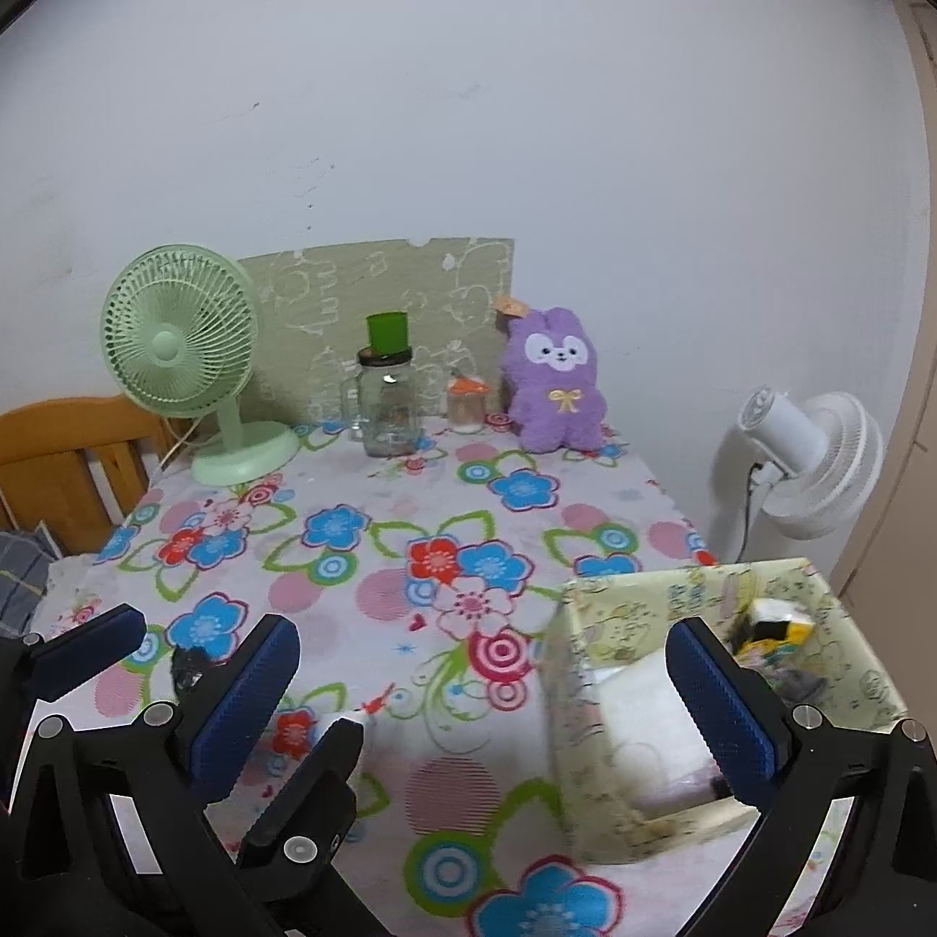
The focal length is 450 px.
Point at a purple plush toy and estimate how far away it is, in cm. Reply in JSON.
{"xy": [551, 356], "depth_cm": 58.6}
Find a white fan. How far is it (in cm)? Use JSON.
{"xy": [823, 447], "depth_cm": 59.4}
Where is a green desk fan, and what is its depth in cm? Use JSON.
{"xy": [179, 320], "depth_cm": 37.1}
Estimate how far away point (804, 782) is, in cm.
4.8
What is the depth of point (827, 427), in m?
0.600
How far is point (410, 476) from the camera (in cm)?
54.9
